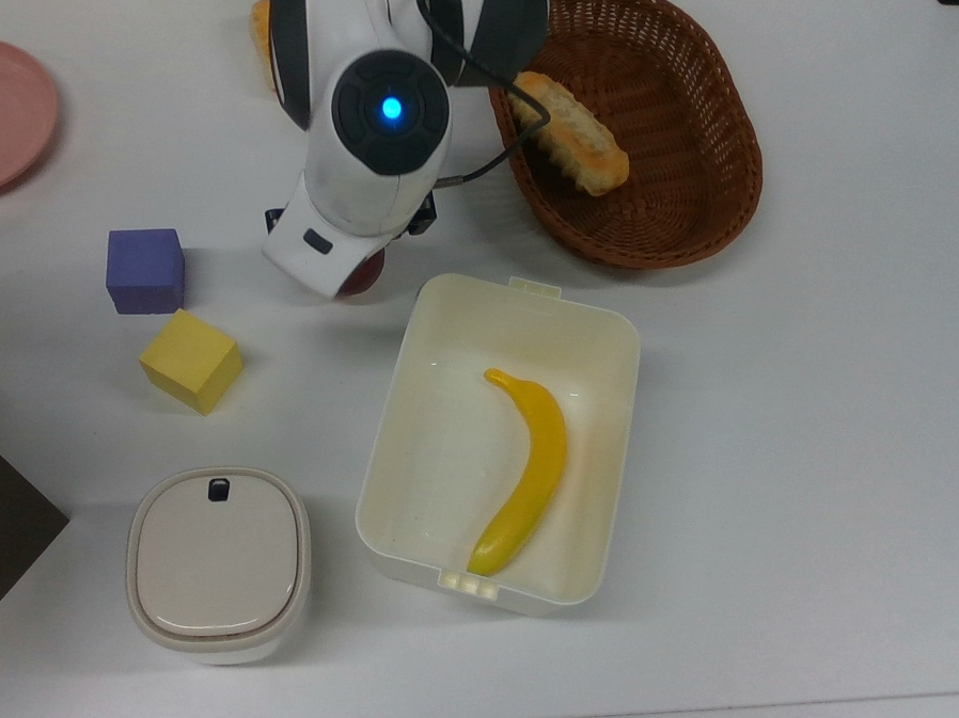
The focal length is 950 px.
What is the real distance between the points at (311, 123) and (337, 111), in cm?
4.3
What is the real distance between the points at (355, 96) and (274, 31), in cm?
9.2
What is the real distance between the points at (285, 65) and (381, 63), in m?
0.080
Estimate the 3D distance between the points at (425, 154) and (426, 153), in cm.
0.1
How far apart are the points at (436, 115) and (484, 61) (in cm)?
8.8
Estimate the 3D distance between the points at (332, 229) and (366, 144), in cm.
13.8
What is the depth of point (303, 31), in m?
0.578
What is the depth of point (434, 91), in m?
0.544
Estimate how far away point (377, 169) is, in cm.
54.6
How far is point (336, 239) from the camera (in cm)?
67.1
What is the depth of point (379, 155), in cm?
54.1
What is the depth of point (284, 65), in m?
0.589
